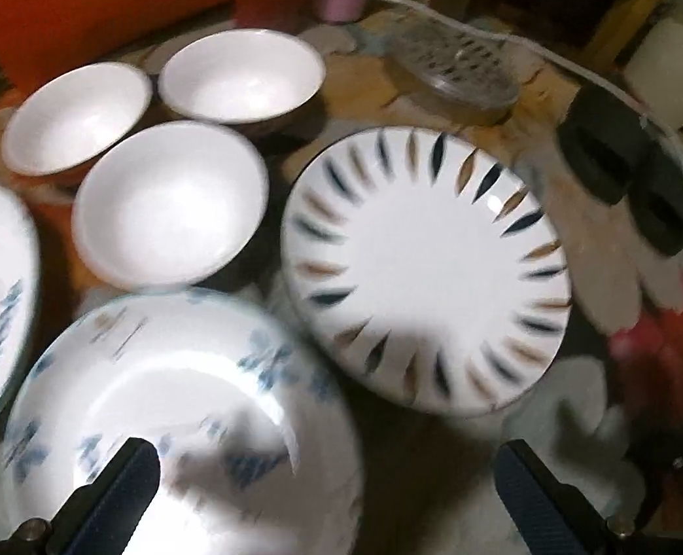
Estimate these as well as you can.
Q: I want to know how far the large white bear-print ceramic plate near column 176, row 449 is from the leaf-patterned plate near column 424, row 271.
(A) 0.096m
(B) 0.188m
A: B
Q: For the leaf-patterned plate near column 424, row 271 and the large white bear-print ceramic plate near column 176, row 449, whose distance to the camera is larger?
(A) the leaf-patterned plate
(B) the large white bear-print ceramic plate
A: A
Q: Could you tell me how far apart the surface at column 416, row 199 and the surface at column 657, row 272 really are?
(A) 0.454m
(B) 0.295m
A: B
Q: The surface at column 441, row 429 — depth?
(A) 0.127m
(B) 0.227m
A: B
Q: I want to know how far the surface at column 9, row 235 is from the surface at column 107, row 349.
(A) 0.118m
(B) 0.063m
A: A
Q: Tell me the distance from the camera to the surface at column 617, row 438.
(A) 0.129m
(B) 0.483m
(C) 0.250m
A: C
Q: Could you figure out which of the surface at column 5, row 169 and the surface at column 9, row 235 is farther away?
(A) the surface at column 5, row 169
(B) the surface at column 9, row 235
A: A
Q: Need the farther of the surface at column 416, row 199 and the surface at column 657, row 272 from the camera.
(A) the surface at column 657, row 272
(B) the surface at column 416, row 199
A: A
